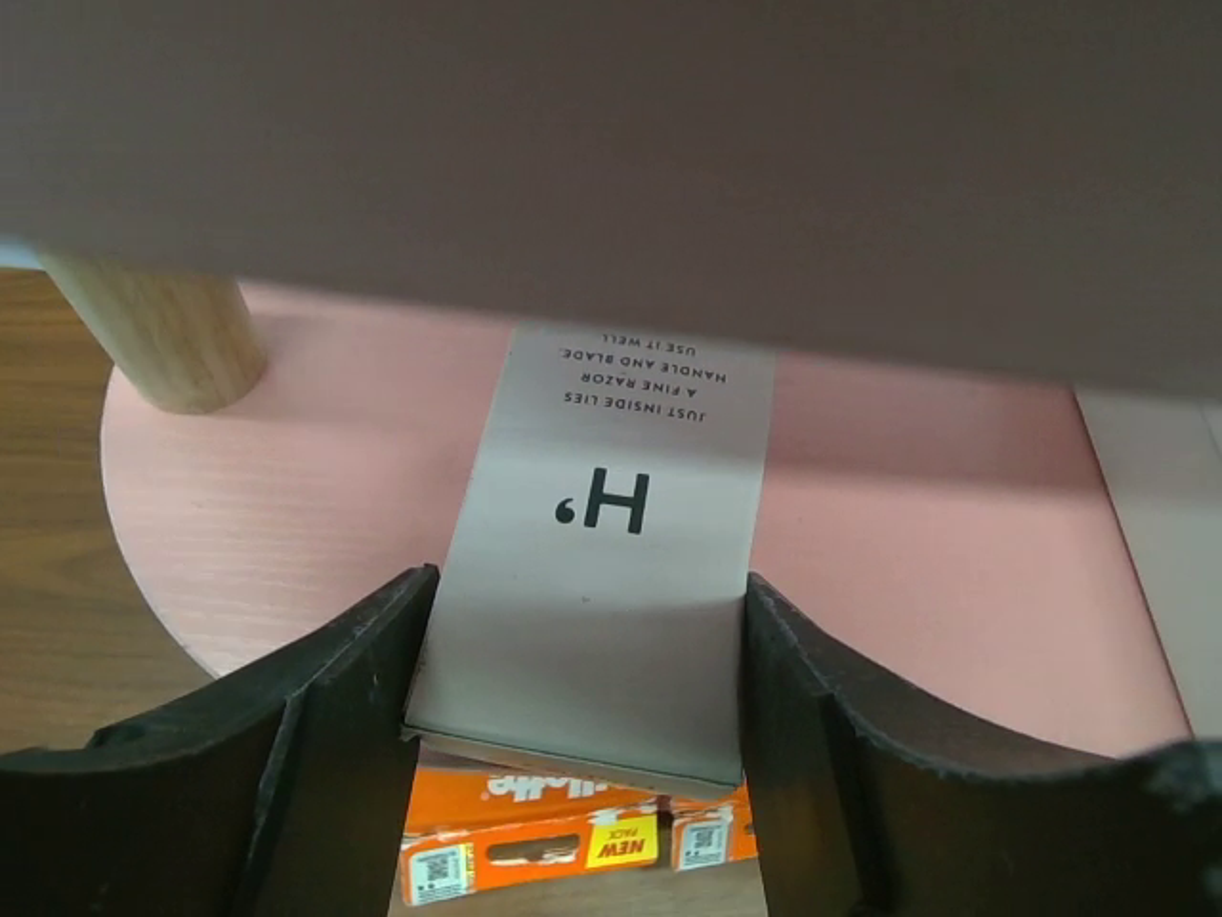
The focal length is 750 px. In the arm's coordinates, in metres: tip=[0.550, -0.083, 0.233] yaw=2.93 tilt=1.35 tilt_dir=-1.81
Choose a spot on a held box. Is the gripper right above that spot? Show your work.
Held box: pixel (589, 631)
Going straight down, the gripper lands at: (582, 587)
Error right in the picture ~ 0.000 m
Error up in the picture ~ -0.013 m
Picture right, in the arm's axes = (cos(yaw), sin(yaw)) = (cos(2.93), sin(2.93)) = (-0.978, 0.210)
Picture up, in the arm's axes = (-sin(yaw), cos(yaw)) = (-0.210, -0.978)
Move = error right * picture right + error up * picture up = 0.000 * (-0.978, 0.210) + (-0.013) * (-0.210, -0.978) = (0.003, 0.013) m
Goal = tip + move = (0.550, -0.083) + (0.003, 0.013) = (0.553, -0.070) m
Length of the move = sqrt(0.003**2 + 0.013**2) = 0.013 m
Lined up (within 0.02 m)? 0.013 < 0.02, so yes
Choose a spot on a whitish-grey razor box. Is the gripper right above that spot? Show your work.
Whitish-grey razor box: pixel (621, 518)
Going straight down, the gripper lands at: (582, 587)
Error right in the picture ~ 0.005 m
Error up in the picture ~ 0.007 m
Picture right, in the arm's axes = (cos(yaw), sin(yaw)) = (cos(2.93), sin(2.93)) = (-0.978, 0.210)
Picture up, in the arm's axes = (-sin(yaw), cos(yaw)) = (-0.210, -0.978)
Move = error right * picture right + error up * picture up = 0.005 * (-0.978, 0.210) + 0.007 * (-0.210, -0.978) = (-0.006, -0.006) m
Goal = tip + move = (0.550, -0.083) + (-0.006, -0.006) = (0.544, -0.089) m
Length of the move = sqrt((-0.006)**2 + (-0.006)**2) = 0.008 m
Lined up (within 0.02 m)? 0.008 < 0.02, so yes
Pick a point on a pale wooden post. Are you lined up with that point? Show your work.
Pale wooden post: pixel (161, 337)
Going straight down, the gripper lands at: (582, 587)
Error right in the picture ~ -0.087 m
Error up in the picture ~ 0.044 m
Picture right, in the arm's axes = (cos(yaw), sin(yaw)) = (cos(2.93), sin(2.93)) = (-0.978, 0.210)
Picture up, in the arm's axes = (-sin(yaw), cos(yaw)) = (-0.210, -0.978)
Move = error right * picture right + error up * picture up = -0.087 * (-0.978, 0.210) + 0.044 * (-0.210, -0.978) = (0.076, -0.061) m
Goal = tip + move = (0.550, -0.083) + (0.076, -0.061) = (0.626, -0.144) m
Length of the move = sqrt(0.076**2 + (-0.061)**2) = 0.097 m
Lined up (within 0.02 m)? 0.097 >= 0.02, so no
